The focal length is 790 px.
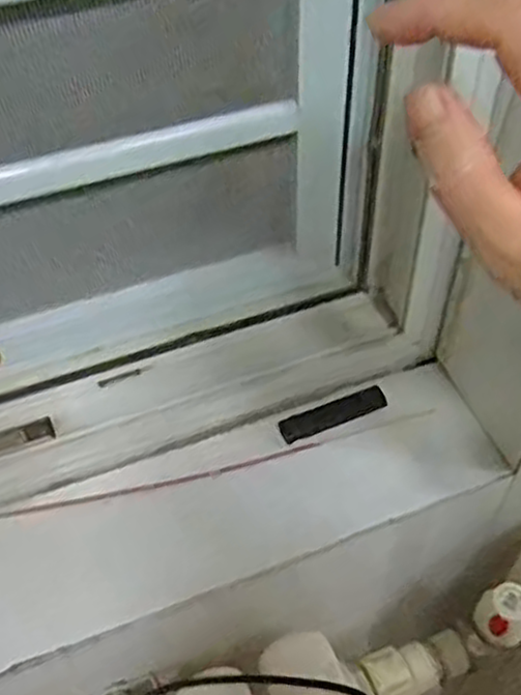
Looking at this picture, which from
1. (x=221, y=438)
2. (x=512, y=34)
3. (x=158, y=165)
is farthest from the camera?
(x=221, y=438)

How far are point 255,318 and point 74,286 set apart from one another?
12.8cm

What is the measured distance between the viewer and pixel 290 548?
1.789 feet

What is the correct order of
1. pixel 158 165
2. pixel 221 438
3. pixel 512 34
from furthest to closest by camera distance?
pixel 221 438 > pixel 158 165 > pixel 512 34

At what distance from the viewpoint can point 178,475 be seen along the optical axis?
565 millimetres

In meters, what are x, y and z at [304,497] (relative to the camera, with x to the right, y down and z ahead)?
(0.031, 0.107, 0.554)

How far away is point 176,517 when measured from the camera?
0.555 meters

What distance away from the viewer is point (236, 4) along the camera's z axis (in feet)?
1.448

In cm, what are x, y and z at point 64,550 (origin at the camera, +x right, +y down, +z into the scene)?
(-13.0, 13.7, 53.5)

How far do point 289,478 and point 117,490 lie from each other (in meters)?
0.120

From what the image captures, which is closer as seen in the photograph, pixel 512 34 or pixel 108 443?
pixel 512 34

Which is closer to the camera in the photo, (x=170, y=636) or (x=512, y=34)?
(x=512, y=34)

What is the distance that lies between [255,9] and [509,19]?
237 millimetres

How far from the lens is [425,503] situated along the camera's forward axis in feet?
1.775

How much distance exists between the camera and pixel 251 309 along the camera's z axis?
0.583 m

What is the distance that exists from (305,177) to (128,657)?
356 millimetres

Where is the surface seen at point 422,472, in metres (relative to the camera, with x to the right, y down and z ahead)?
(0.114, 0.089, 0.546)

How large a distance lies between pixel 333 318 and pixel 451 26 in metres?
0.367

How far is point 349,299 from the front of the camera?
592 mm

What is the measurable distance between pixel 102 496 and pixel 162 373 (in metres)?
0.096

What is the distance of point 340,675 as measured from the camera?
495 millimetres

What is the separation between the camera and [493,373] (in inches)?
23.14

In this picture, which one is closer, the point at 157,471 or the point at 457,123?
the point at 457,123
